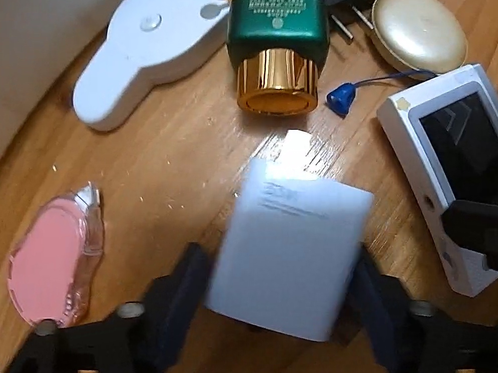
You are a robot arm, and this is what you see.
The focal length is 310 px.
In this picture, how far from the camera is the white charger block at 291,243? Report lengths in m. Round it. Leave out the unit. 0.10
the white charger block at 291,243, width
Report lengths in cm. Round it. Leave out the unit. 5
